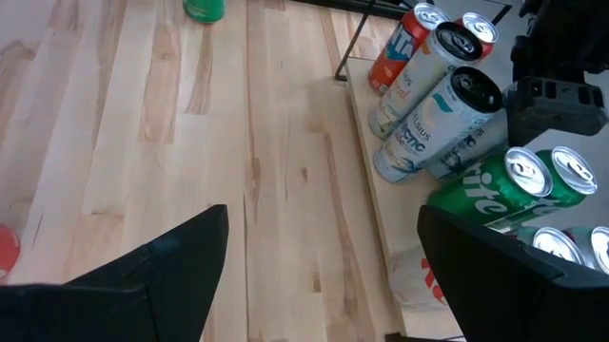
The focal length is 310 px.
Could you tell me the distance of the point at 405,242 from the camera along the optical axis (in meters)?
0.367

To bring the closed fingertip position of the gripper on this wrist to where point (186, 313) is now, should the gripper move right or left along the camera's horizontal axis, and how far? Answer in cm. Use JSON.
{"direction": "left", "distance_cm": 3.9}

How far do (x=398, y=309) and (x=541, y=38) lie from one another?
0.959ft

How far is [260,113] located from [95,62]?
233 millimetres

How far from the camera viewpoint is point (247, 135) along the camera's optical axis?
0.429 metres

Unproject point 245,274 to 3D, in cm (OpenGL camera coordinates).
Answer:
(-6.4, -11.8, -34.7)

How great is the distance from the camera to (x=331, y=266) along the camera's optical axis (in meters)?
0.377

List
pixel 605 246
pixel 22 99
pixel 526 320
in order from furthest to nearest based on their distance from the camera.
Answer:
pixel 22 99 > pixel 605 246 > pixel 526 320

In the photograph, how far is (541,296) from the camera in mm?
59

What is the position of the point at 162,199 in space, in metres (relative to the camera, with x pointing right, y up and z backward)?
(-0.163, -0.036, -0.359)

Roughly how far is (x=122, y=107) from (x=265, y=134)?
18.7 centimetres

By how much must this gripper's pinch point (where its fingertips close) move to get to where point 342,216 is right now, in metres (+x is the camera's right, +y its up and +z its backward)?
(0.042, -0.044, -0.302)

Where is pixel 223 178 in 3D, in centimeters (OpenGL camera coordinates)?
(-10.0, -1.1, -39.1)

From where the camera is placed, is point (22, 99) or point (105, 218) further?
point (22, 99)

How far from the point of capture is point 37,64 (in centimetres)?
39.3

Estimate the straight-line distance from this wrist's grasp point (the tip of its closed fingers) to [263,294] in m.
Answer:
0.269

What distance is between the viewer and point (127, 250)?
327 mm

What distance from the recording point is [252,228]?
0.373 m

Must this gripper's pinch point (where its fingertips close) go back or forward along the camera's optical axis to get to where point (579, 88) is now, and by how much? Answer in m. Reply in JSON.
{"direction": "forward", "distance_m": 0.122}

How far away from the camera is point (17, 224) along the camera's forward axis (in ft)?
1.018

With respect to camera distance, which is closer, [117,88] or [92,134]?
[92,134]

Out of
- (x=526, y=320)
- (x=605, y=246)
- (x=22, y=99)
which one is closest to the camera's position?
(x=526, y=320)

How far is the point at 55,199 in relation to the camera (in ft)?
1.081

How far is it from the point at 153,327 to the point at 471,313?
7.6 cm

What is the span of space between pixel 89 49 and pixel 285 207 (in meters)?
0.349

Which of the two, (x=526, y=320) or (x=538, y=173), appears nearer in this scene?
(x=526, y=320)

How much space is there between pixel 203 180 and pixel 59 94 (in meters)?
0.210
